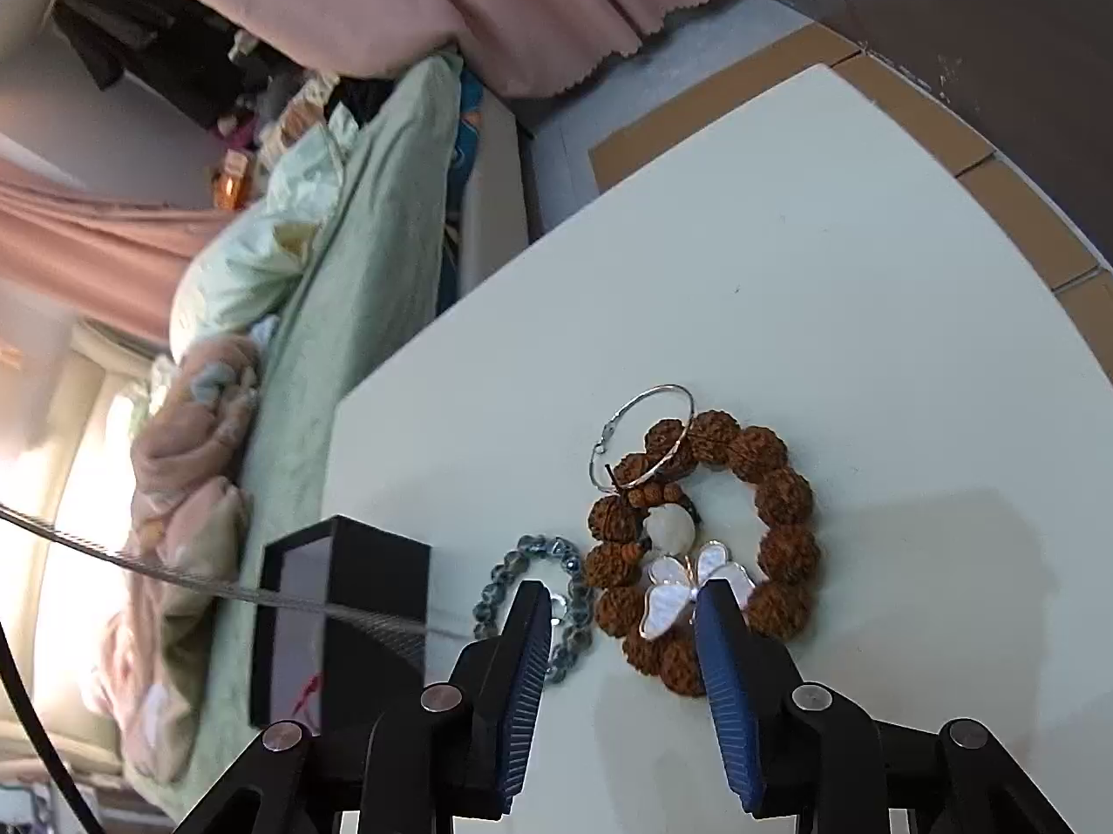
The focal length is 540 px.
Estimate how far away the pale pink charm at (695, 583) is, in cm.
17.1
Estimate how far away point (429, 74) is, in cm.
95.0
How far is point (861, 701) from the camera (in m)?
0.129
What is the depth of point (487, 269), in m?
0.779
